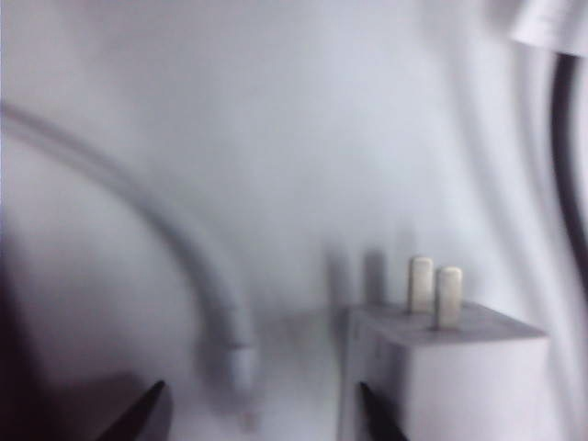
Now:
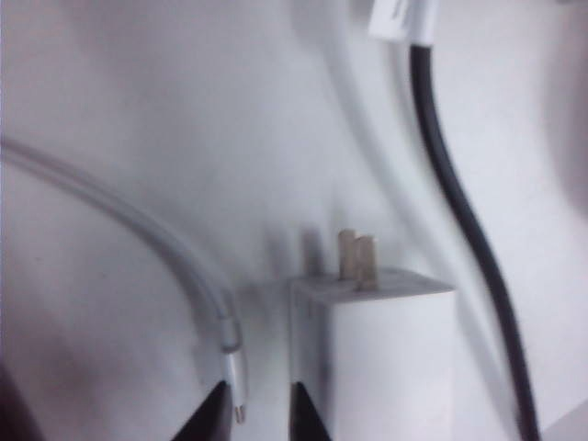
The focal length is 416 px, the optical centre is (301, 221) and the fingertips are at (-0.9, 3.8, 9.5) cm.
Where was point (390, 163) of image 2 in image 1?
[500, 187]
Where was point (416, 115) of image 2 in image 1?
[549, 136]
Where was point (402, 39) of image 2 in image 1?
[550, 46]
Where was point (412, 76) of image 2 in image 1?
[552, 92]
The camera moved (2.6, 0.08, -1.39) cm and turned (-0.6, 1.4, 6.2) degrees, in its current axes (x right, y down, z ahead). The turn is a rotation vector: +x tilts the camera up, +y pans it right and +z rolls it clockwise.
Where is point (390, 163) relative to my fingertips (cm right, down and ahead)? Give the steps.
Same point in image 1: (500, 187)
Lens distortion: small
With the camera's turn undone = (500, 187) rotated by (0.6, -1.4, -6.2) degrees = (483, 162)
Disparity in x = 483 − 390 = 93 px
Pixels from centre = 483 − 301 = 182 px
Depth = (focal length × move right − pixels from centre × move ahead) ÷ disparity = (416 × 2.6 − 182 × (-1.39)) ÷ 93 = (1081.6 − (-252.98)) ÷ 93 = 1334.58 ÷ 93 = 14.4 cm
Right of the camera = (x − centre x) × depth ÷ focal length = (390 − 301) × 14.4 ÷ 416 = 3.1 cm
Down from the camera = (y − centre y) × depth ÷ focal length = (163 − 221) × 14.4 ÷ 416 = -2.0 cm
Offset = (right, down, depth) − fingertips = (3.1, -2.0, 14.4) − (-0.9, 3.8, 9.5) = (4.0, -5.8, 4.9) cm
Between the fingers? no
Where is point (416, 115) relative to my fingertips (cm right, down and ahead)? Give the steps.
Same point in image 1: (549, 136)
Lens distortion: small
With the camera's turn undone = (549, 136) rotated by (0.6, -1.4, -6.2) degrees = (525, 107)
Disparity in x = 525 − 416 = 109 px
Pixels from centre = 525 − 301 = 224 px
Depth = (focal length × move right − pixels from centre × move ahead) ÷ disparity = (416 × 2.6 − 224 × (-1.39)) ÷ 109 = (1081.6 − (-311.36)) ÷ 109 = 1392.96 ÷ 109 = 12.8 cm
Right of the camera = (x − centre x) × depth ÷ focal length = (416 − 301) × 12.8 ÷ 416 = 3.5 cm
Down from the camera = (y − centre y) × depth ÷ focal length = (115 − 221) × 12.8 ÷ 416 = -3.3 cm
Offset = (right, down, depth) − fingertips = (3.5, -3.3, 12.8) − (-0.9, 3.8, 9.5) = (4.4, -7.1, 3.3) cm
Between the fingers? no
